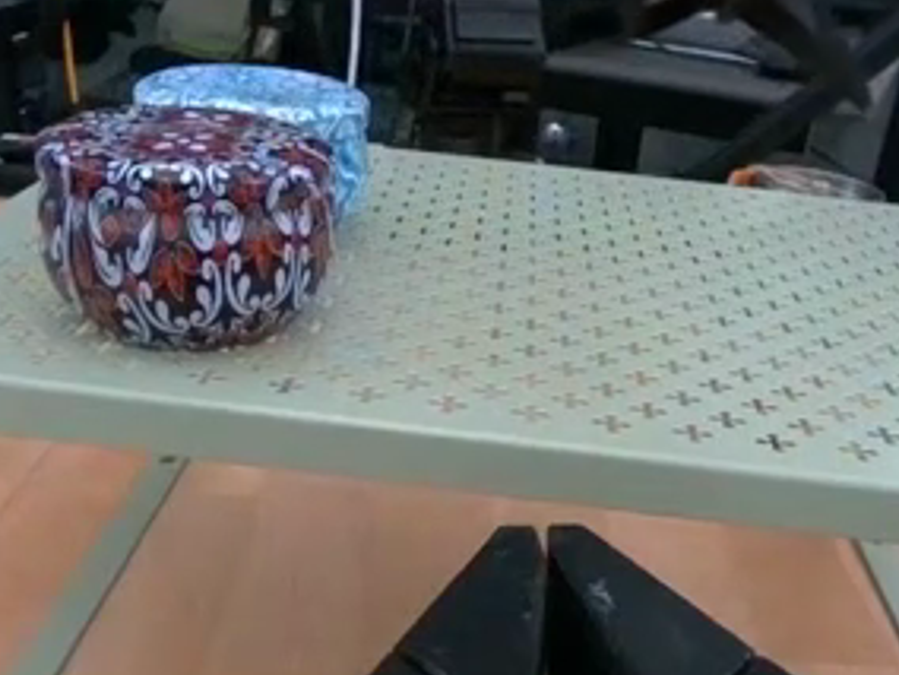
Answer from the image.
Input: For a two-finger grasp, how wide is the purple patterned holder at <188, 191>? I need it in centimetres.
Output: 5.5cm
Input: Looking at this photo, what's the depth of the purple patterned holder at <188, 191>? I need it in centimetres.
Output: 18.2cm
